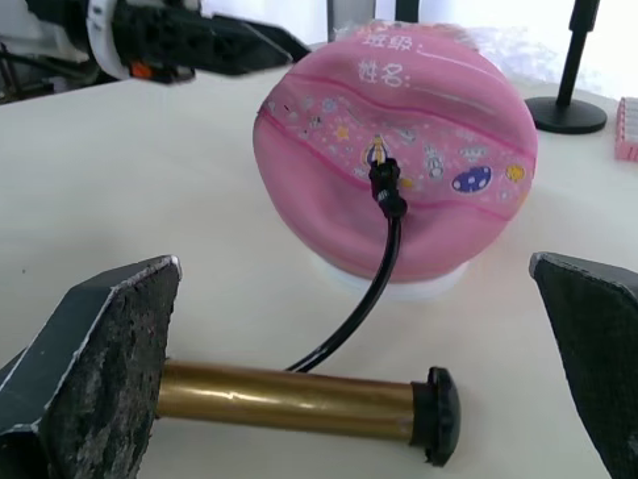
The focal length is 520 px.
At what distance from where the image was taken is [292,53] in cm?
31.1

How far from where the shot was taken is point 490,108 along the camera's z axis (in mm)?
294

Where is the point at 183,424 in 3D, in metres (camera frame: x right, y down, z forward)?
(-0.070, 0.095, 0.262)

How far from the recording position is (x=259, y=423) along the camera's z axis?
0.247 meters

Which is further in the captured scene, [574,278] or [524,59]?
[524,59]

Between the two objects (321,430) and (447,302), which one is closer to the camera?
(321,430)

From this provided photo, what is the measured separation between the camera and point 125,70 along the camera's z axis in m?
0.294

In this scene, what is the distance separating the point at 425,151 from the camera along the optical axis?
31.0 centimetres

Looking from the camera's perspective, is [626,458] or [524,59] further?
[524,59]

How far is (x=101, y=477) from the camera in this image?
0.217 feet

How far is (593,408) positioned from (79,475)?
0.249 feet

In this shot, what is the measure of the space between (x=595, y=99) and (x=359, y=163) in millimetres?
502

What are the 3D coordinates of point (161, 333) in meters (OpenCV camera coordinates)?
(-0.029, 0.017, 0.093)

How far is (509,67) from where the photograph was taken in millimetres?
636

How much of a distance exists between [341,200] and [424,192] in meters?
0.050

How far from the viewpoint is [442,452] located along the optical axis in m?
0.238

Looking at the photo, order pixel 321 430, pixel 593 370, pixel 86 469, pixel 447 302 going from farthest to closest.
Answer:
1. pixel 447 302
2. pixel 321 430
3. pixel 593 370
4. pixel 86 469

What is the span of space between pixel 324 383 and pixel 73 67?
23.6cm

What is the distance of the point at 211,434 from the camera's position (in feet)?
0.847

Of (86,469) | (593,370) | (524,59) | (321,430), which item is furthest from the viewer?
(524,59)

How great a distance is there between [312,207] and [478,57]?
5.06 inches

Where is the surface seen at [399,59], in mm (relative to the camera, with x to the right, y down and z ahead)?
(47, -106, 305)

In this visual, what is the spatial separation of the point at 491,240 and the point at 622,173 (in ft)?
0.962
